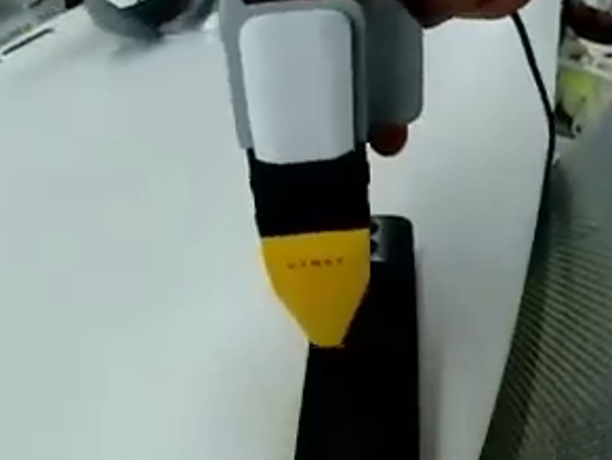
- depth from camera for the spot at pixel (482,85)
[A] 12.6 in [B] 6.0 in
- [A] 12.6 in
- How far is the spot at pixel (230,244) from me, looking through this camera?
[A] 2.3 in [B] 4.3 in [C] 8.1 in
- [C] 8.1 in
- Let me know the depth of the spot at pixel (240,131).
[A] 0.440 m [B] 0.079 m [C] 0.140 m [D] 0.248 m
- [B] 0.079 m
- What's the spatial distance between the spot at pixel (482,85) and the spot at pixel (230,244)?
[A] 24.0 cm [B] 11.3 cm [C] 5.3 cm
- [A] 24.0 cm
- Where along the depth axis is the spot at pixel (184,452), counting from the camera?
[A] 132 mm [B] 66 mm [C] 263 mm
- [A] 132 mm
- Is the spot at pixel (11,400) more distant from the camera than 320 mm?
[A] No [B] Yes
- [A] No
